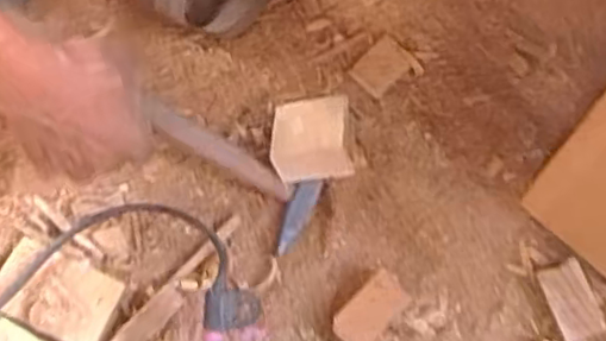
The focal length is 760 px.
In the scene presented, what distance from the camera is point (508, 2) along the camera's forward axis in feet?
2.219

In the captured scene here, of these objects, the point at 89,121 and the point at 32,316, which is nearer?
the point at 89,121

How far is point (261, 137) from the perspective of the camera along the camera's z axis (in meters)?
0.644

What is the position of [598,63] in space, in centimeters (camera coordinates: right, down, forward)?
(25.7, -9.3, 65.1)

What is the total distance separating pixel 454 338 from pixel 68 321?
0.307 metres

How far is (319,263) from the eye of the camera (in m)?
0.632

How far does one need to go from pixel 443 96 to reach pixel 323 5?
0.460ft

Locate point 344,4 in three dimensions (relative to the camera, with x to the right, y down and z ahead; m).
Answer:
(0.038, -0.152, 0.698)

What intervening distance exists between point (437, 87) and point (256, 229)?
0.659 ft

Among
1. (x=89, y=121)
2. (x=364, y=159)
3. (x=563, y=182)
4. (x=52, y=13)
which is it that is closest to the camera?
(x=89, y=121)

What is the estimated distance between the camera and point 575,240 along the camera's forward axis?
59.9 cm

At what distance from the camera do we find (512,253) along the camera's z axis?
2.036ft

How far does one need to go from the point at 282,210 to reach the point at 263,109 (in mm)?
95

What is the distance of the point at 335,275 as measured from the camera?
62.9 centimetres

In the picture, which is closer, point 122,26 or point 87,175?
point 87,175

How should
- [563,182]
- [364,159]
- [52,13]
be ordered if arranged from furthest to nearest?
[52,13], [364,159], [563,182]

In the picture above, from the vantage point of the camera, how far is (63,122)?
1.662ft

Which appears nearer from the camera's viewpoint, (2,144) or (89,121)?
(89,121)

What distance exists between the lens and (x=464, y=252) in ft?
2.054

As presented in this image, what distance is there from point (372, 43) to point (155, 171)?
0.223 m

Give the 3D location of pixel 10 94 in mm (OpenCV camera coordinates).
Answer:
(-174, -45, 462)

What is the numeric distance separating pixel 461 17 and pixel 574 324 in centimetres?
28.4

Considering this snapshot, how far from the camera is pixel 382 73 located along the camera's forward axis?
66.8 centimetres
